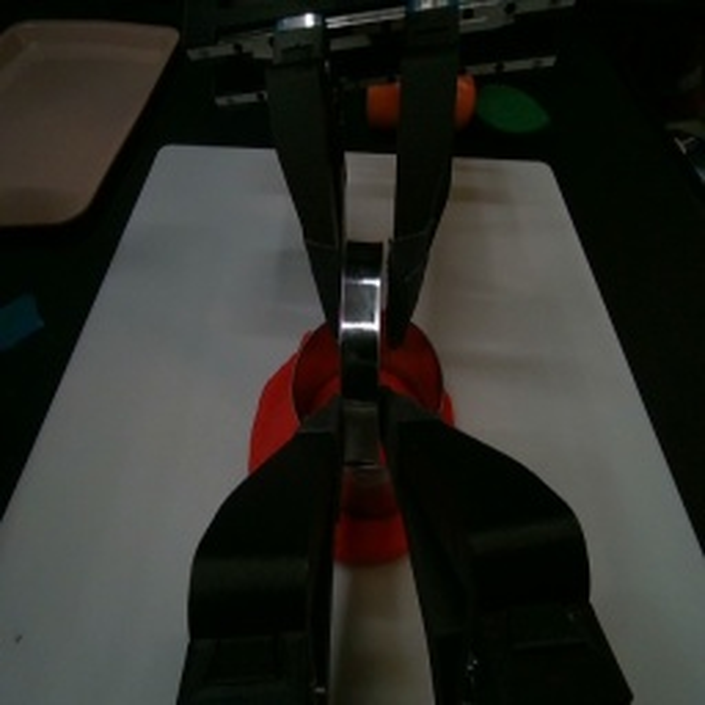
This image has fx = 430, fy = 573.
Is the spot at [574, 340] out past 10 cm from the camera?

Yep.

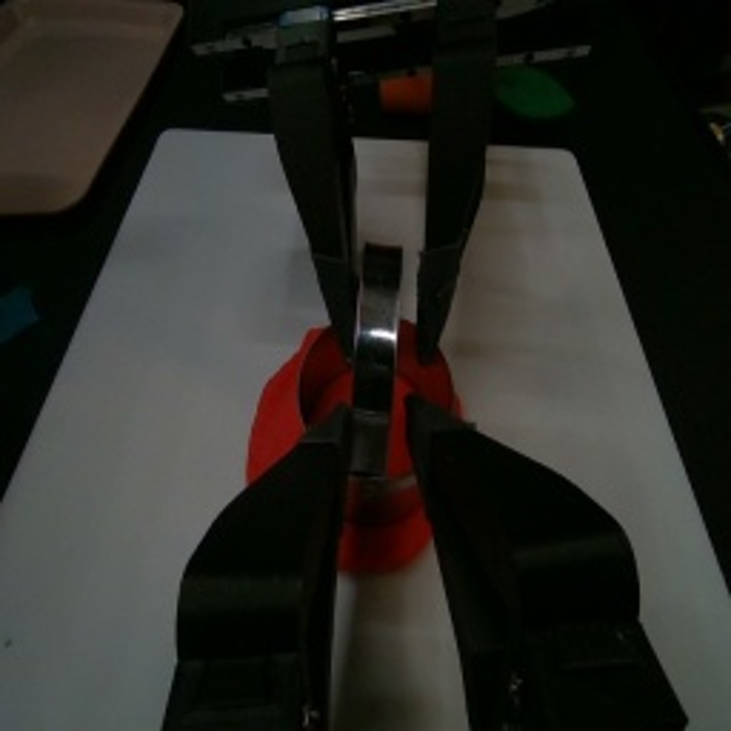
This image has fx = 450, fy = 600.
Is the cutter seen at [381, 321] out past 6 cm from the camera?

Yep.

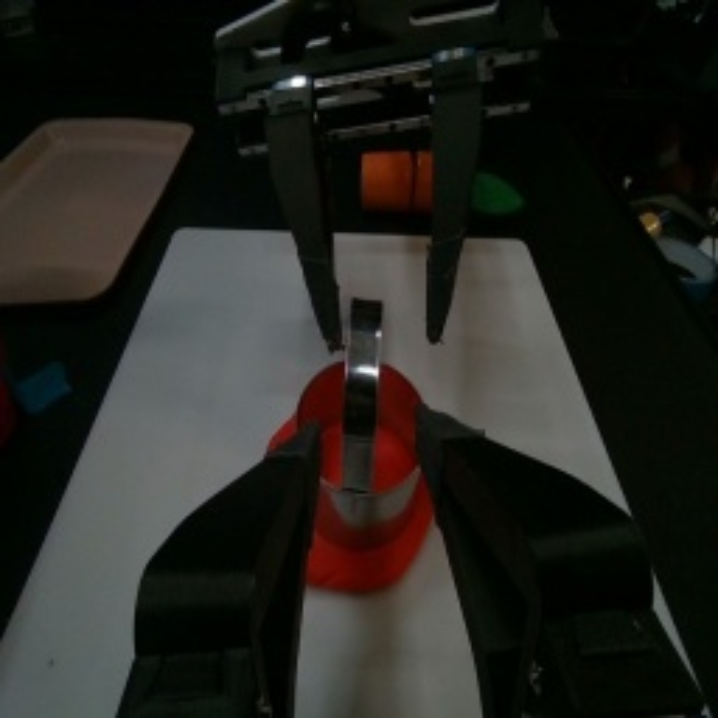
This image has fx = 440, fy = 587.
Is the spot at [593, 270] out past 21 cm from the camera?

Yep.

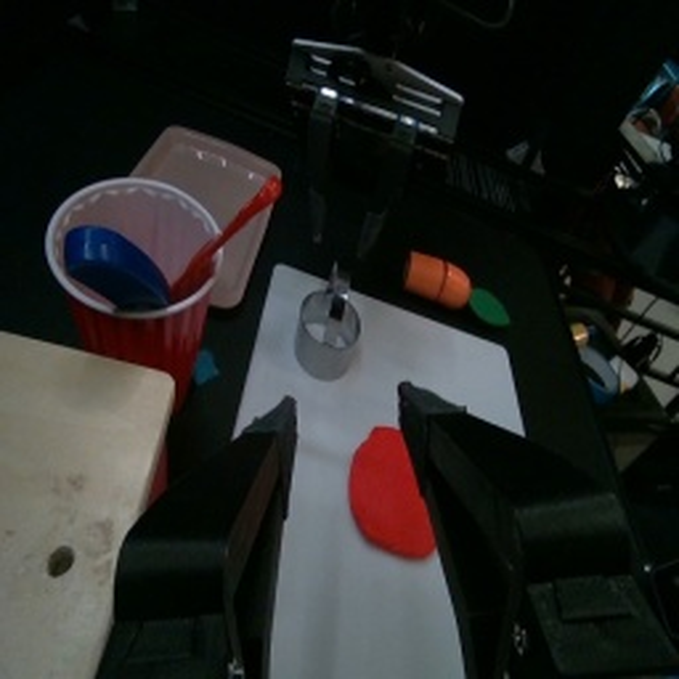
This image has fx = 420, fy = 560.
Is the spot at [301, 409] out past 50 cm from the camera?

Nope.

